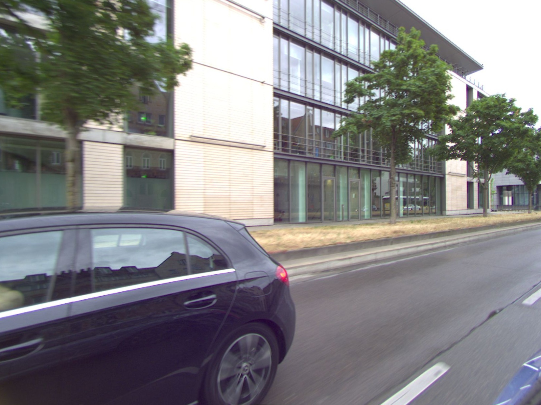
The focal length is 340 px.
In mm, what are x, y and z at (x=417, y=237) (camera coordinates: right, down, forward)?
(4684, 1082, 10837)

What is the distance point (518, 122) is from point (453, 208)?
13.1m

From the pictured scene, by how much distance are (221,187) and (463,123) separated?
70.5 ft

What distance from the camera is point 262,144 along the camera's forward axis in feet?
59.5

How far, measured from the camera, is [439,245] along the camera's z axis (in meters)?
10.8

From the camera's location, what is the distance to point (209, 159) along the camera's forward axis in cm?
1627

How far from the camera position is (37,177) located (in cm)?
1195

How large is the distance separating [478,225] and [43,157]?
17.6 metres

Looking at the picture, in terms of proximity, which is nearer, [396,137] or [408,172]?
[396,137]

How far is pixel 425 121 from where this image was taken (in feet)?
58.3

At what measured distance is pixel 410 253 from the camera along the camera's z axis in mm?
9507

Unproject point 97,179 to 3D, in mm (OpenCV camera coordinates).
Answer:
(-6747, -870, 12985)

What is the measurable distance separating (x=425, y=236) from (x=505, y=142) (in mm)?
23162

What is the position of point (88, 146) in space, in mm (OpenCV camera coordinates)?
(-6994, -2061, 12730)

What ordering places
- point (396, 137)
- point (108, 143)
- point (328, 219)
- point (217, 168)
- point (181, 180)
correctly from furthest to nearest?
point (328, 219) → point (396, 137) → point (217, 168) → point (181, 180) → point (108, 143)

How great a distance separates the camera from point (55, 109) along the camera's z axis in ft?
26.0

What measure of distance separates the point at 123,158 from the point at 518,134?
28748 mm

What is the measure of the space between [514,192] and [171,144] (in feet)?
238

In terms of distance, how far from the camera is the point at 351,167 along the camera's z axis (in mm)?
25091

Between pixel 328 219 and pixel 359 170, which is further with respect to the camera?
pixel 359 170

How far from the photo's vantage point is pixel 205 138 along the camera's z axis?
16111 mm

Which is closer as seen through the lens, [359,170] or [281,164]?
[281,164]

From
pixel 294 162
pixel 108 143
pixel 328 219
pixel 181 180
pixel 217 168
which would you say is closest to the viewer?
pixel 108 143
